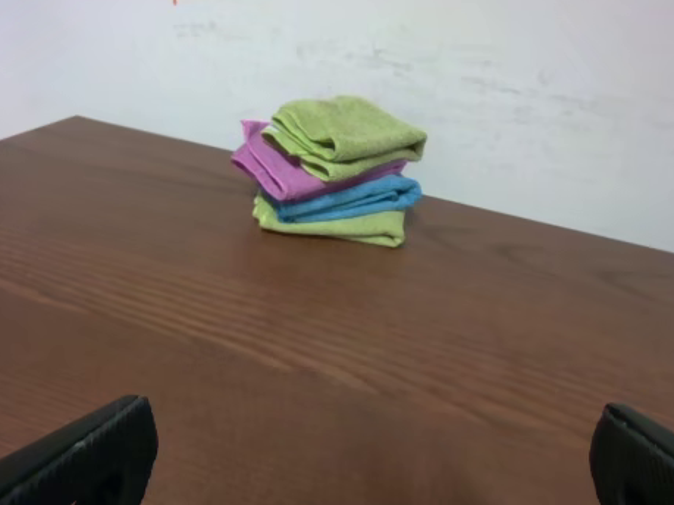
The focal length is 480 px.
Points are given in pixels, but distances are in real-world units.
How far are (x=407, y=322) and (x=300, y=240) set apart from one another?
0.15 m

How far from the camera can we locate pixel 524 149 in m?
0.59

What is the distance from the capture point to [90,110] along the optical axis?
0.74 m

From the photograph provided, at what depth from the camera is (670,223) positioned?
573mm

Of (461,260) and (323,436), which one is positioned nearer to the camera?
(323,436)

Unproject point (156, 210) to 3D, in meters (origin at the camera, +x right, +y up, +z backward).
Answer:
(-0.185, 0.043, -0.505)

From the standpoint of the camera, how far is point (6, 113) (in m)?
0.79

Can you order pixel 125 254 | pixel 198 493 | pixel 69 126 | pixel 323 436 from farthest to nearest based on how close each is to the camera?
pixel 69 126
pixel 125 254
pixel 323 436
pixel 198 493

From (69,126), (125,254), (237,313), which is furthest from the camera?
(69,126)

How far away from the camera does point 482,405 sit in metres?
0.32

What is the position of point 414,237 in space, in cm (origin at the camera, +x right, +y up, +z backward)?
(8.6, 1.7, -52.1)

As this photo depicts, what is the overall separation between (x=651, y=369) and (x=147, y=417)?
41.1 centimetres

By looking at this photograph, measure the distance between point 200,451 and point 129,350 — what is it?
0.325 ft

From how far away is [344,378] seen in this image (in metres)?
0.33

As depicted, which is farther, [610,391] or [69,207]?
[69,207]

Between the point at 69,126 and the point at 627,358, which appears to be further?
the point at 69,126

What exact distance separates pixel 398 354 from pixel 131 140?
49.8 centimetres

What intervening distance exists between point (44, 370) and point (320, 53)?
47.3 cm

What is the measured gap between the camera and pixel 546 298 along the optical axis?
0.45 metres

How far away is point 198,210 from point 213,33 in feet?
0.90

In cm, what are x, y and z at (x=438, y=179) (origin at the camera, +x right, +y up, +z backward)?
(13.8, 9.8, -63.8)

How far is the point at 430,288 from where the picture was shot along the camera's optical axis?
1.440 ft

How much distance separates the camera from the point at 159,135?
692mm
